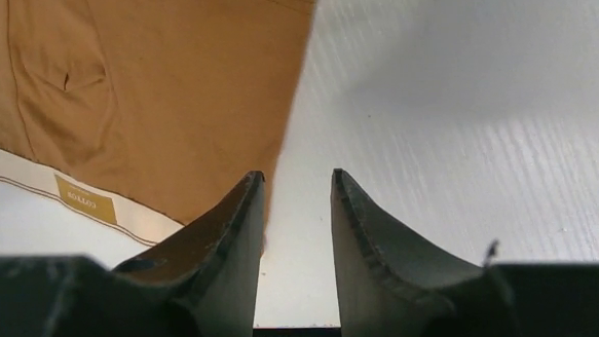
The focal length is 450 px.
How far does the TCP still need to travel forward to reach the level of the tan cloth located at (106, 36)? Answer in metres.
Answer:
0.11
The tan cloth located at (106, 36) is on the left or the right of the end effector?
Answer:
left
